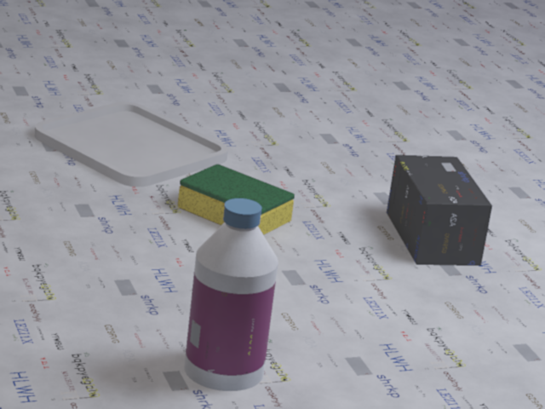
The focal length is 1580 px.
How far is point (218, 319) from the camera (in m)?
1.28
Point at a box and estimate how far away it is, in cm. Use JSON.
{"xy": [438, 210], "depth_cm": 154.1}
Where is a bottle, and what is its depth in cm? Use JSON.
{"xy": [232, 302], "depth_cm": 127.1}
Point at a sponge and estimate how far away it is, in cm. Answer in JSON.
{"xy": [231, 184], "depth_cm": 161.1}
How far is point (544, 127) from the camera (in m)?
1.96
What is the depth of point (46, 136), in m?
1.73
